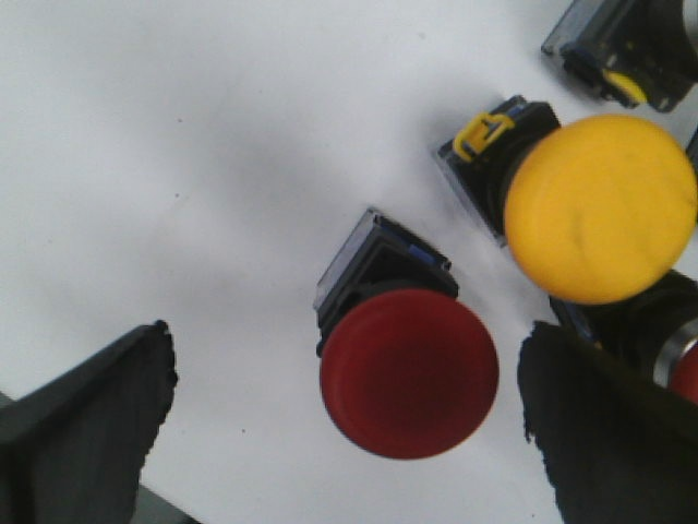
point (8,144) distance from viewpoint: 16.9 centimeters
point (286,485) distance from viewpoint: 20.4 centimeters
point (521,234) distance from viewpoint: 11.0 centimeters
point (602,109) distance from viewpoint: 17.6 centimeters
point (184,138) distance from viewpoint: 17.1 centimeters
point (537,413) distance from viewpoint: 10.4 centimeters
